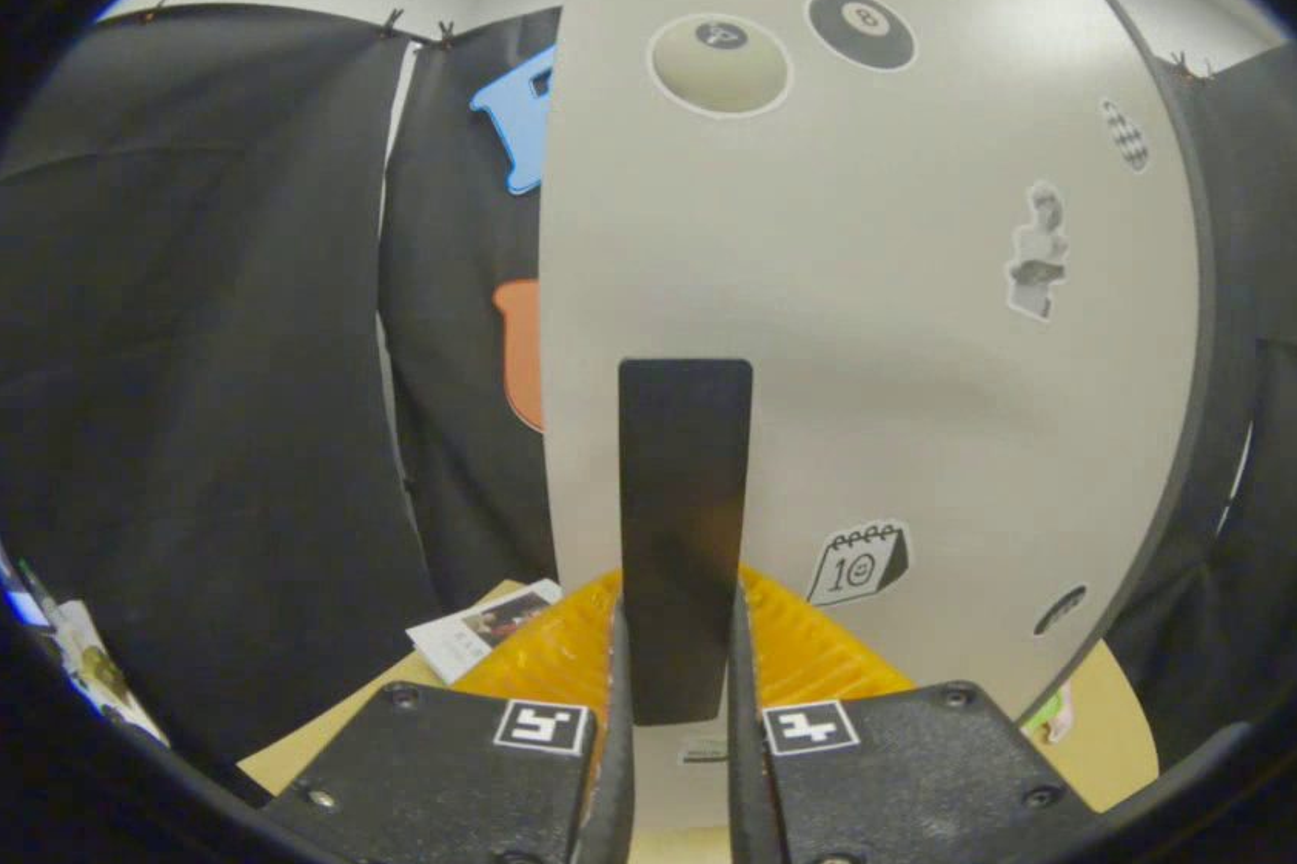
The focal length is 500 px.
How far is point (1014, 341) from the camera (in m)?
0.170
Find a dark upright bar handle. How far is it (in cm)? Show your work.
Pixel: (684, 495)
Opposite edges: (621, 542), (741, 542)
Size in the image = 741 - 621 = 120 px
Actual size ≈ 3.1 cm
Distance = focal length * actual size / size in the image = 500 * 3.1 / 120 = 12.9 cm
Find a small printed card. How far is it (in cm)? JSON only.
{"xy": [482, 626], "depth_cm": 58.1}
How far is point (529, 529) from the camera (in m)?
0.844
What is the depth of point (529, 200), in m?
0.817
